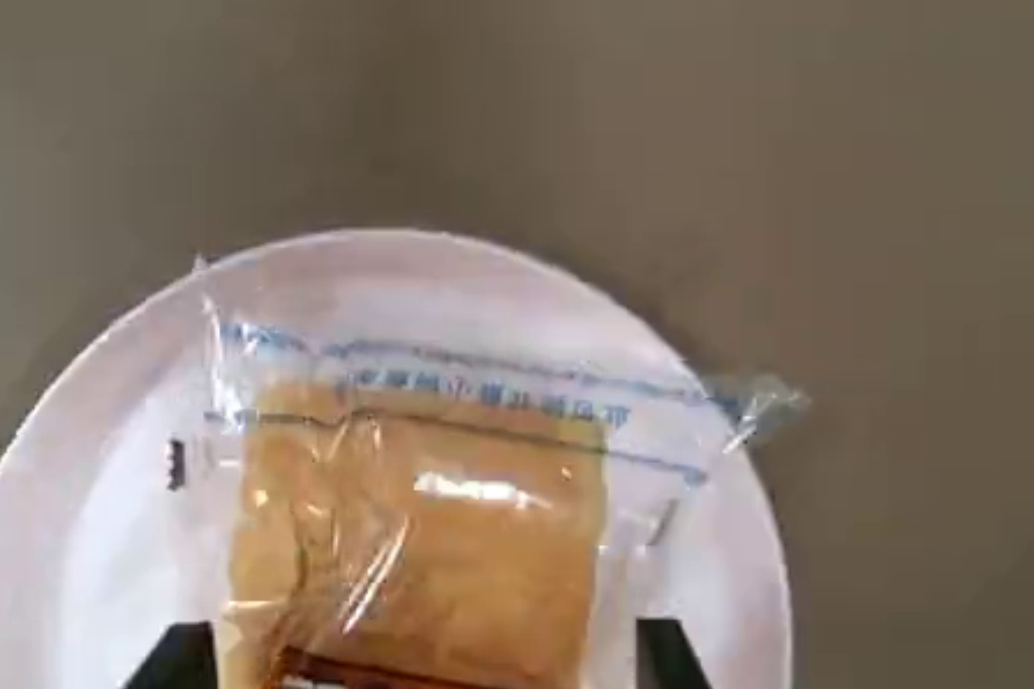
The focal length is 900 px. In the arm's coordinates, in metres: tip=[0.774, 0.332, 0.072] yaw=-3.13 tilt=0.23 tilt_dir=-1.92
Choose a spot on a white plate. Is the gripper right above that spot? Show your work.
White plate: pixel (86, 556)
Spot straight below the gripper: (428, 600)
Gap right in the image ~ -0.080 m
Gap up in the image ~ 0.007 m
Image right, in the arm's axes = (cos(yaw), sin(yaw)) = (cos(-3.13), sin(-3.13)) = (-1.000, -0.012)
Image up, in the arm's axes = (-sin(yaw), cos(yaw)) = (0.012, -1.000)
Move = gap right * image right + gap up * image up = -0.080 * (-1.000, -0.012) + 0.007 * (0.012, -1.000) = (0.080, -0.006) m
New position = tip + move = (0.774, 0.332) + (0.080, -0.006) = (0.854, 0.326) m
Distance to move = sqrt(0.080**2 + (-0.006)**2) = 0.080 m
Lined up (within 0.02 m)? 0.080 >= 0.02, so no
